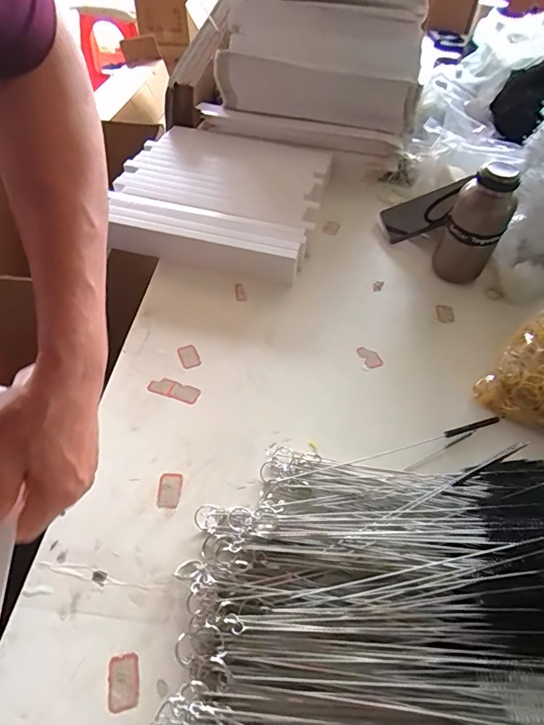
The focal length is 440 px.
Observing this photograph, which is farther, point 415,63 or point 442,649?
point 415,63

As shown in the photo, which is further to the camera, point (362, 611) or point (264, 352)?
point (264, 352)

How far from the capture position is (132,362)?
21.42 inches

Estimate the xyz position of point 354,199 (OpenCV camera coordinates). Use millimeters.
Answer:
(149, -293, 785)

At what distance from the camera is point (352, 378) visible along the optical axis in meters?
0.545

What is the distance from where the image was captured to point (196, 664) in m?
0.344

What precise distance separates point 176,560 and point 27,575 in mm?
129

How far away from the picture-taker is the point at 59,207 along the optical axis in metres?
0.298

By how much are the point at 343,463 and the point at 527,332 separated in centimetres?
26.6

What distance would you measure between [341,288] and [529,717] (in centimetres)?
50.4

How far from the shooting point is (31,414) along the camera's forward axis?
290 millimetres

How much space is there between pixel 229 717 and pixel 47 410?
0.257m

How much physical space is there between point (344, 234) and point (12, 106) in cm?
52.6

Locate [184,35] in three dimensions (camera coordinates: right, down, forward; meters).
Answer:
(-0.410, -1.540, 2.053)

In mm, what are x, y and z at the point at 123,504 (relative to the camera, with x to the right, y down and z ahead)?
(-147, 142, 434)

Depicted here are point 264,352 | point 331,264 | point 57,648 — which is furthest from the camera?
point 331,264

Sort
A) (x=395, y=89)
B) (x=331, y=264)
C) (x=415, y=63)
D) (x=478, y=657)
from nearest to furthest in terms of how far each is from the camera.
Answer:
(x=478, y=657)
(x=331, y=264)
(x=395, y=89)
(x=415, y=63)

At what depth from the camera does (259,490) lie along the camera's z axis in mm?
447

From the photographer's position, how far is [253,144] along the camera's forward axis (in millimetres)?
777

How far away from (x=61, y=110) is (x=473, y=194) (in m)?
0.484

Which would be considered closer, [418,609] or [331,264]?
[418,609]

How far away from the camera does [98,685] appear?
0.341m

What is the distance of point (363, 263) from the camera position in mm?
676
